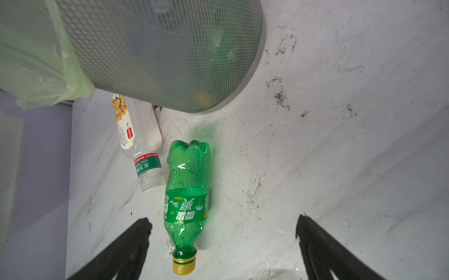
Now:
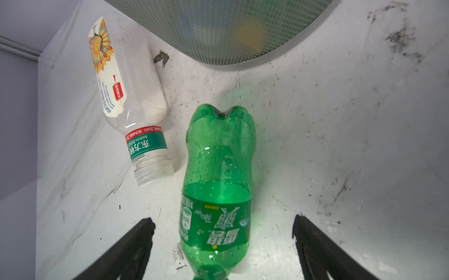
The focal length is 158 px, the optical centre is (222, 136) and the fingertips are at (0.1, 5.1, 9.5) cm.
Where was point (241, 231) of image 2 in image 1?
[197, 213]
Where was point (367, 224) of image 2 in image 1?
[270, 205]
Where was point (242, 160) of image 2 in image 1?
[198, 171]
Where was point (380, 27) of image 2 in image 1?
[271, 90]
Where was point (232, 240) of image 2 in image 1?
[191, 217]
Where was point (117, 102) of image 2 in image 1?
[129, 139]
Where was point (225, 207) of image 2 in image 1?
[185, 198]
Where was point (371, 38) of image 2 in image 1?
[267, 96]
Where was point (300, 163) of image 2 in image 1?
[237, 171]
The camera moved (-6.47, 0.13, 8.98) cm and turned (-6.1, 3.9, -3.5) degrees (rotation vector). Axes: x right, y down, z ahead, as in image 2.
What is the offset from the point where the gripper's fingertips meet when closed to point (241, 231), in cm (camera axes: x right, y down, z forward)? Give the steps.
Same point in image 1: (197, 213)
Lens distortion: small
With the camera's turn undone = (197, 213) rotated by (6.1, -3.9, 3.5) degrees = (183, 192)
Parallax in x = 183 − 241 = -58 px
Pixels from centre = 183 − 222 = -39 px
Depth = (focal length × move right − pixels from centre × move ahead) / parallax = (158 × (-6.47) − (-39) × 8.98) / (-58) = (-1022.26 − (-350.22)) / (-58) = -672.04 / (-58) = 11.6 cm
Right of the camera ≈ 1.4 cm
Down from the camera ≈ 6.6 cm
Offset = (right, down, depth) − fingertips = (1.4, 6.6, 11.6) − (0.1, 5.1, 9.5) = (1.3, 1.5, 2.1) cm
Between the fingers? no
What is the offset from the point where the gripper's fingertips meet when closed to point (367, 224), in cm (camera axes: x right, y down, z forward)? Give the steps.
Same point in image 1: (270, 205)
Lens distortion: small
With the camera's turn undone = (270, 205) rotated by (6.1, -3.9, 3.5) degrees = (253, 187)
Parallax in x = 253 − 367 = -114 px
Pixels from centre = 253 − 222 = 31 px
Depth = (focal length × move right − pixels from centre × move ahead) / parallax = (158 × (-6.47) − 31 × 8.98) / (-114) = (-1022.26 − 278.38) / (-114) = -1300.64 / (-114) = 11.4 cm
Right of the camera ≈ 10.6 cm
Down from the camera ≈ 5.9 cm
Offset = (right, down, depth) − fingertips = (10.6, 5.9, 11.4) − (0.1, 5.1, 9.5) = (10.5, 0.8, 1.9) cm
Between the fingers? no
